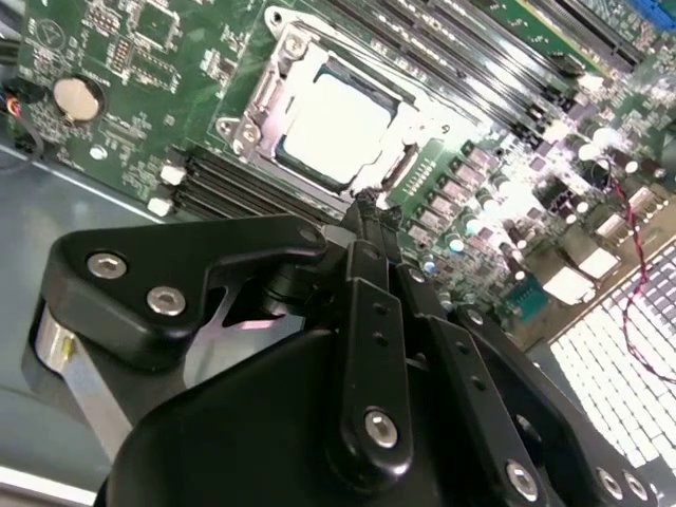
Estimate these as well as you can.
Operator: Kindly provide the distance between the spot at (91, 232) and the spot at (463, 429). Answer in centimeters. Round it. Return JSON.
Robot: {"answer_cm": 8}
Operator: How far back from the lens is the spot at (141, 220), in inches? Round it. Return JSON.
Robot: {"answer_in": 9}
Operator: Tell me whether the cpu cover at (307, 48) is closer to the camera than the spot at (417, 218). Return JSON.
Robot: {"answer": true}
